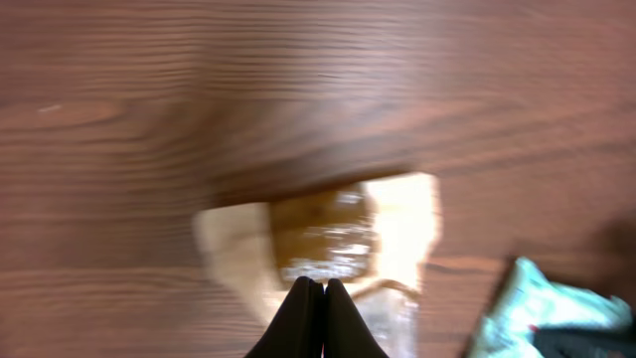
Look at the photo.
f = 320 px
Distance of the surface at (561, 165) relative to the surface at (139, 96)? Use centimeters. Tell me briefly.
Best guess: 30.7 cm.

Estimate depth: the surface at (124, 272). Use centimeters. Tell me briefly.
24.3 cm.

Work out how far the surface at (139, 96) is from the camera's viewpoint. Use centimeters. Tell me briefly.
Around 21.2 cm.

